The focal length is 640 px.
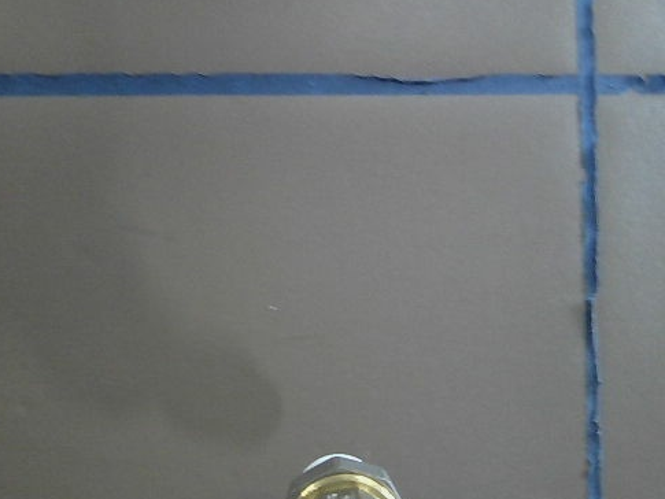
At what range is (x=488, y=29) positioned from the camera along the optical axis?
31.0cm

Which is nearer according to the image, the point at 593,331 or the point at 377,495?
the point at 377,495

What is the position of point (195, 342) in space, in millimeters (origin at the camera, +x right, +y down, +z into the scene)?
(-60, 41, 277)

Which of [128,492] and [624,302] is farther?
[624,302]

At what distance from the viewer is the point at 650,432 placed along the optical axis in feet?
1.05

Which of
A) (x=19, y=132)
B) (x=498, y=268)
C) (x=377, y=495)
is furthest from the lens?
(x=498, y=268)

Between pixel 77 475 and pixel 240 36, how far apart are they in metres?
0.20

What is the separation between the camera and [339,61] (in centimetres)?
29.5

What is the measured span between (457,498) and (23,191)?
0.24 m

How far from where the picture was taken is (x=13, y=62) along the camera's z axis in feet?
0.88

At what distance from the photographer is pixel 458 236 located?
303 millimetres

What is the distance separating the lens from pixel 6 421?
0.854 ft

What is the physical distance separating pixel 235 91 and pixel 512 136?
132mm

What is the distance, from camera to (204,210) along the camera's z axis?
28.0cm

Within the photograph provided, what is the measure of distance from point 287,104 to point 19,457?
19.1cm

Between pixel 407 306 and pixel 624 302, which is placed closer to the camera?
pixel 407 306

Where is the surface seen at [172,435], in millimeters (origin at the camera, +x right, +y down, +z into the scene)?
(-70, 81, 273)

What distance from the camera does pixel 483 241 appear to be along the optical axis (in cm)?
30.5

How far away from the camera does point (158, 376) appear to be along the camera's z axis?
0.27 metres

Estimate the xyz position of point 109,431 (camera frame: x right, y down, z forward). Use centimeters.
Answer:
(-9.6, 7.8, 26.8)

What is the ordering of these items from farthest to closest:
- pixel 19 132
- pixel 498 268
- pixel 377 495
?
pixel 498 268 > pixel 19 132 > pixel 377 495

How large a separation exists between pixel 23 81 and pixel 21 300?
0.09m

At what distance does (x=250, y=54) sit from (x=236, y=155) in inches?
1.79
